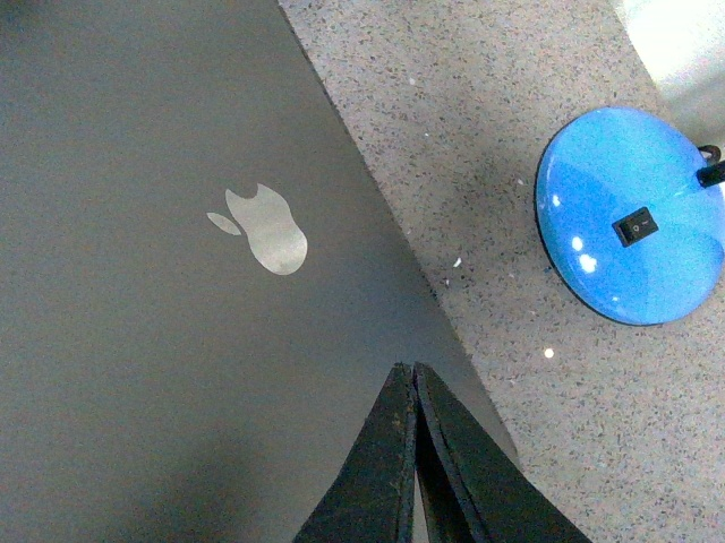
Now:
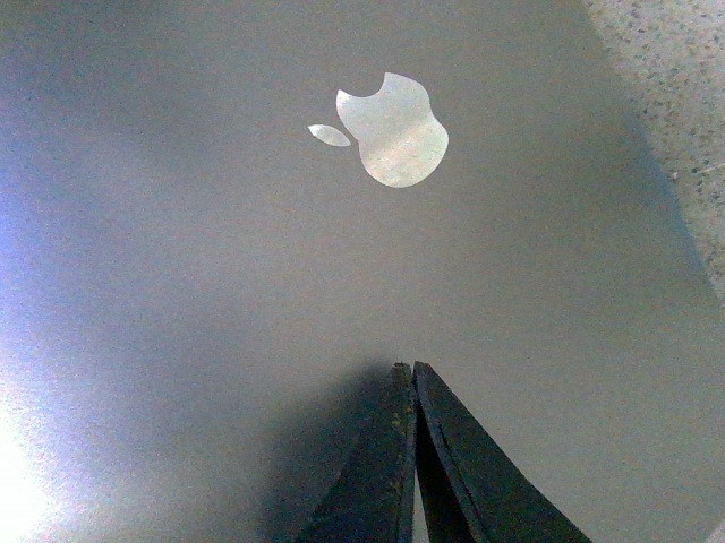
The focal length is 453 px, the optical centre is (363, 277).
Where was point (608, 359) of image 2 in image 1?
hidden
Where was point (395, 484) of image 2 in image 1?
on the gripper
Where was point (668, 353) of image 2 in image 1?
hidden
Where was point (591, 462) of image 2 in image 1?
hidden
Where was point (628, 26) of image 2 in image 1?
[407, 173]
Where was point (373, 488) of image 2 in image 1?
on the gripper
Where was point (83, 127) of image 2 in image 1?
out of view
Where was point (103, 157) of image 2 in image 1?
out of view
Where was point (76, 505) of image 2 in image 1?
out of view
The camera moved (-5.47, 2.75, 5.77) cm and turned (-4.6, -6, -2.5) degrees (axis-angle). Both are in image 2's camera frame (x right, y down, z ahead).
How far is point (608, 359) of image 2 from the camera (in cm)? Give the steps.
Match in image 1: hidden, so can't triangulate
Depth ≈ 13.7 cm
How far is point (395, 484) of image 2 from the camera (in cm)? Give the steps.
Match in image 1: it moves with the camera, so can't triangulate
Depth ≈ 6.4 cm
